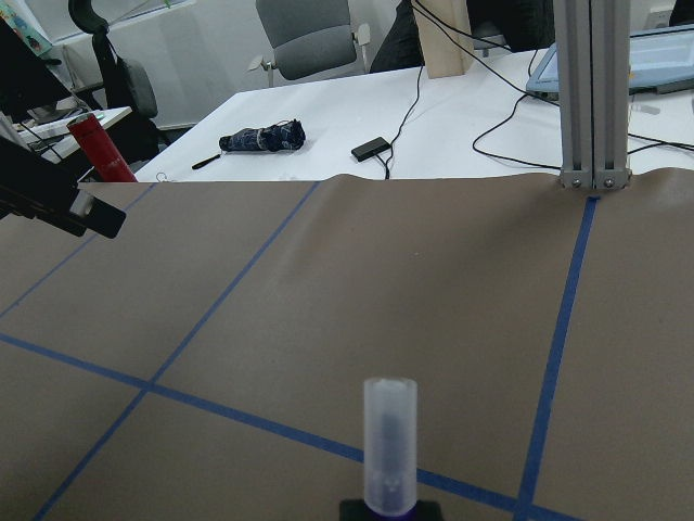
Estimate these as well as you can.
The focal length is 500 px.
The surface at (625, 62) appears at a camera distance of 46.6 centimetres.
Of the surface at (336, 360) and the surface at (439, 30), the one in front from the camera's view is the surface at (336, 360).
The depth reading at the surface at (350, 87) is 137.6 centimetres.
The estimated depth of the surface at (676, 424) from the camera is 35.0 centimetres.
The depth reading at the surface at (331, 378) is 47.9 centimetres.
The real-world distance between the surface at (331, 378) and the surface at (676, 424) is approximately 27.8 centimetres.
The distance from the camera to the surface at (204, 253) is 73.3 centimetres.
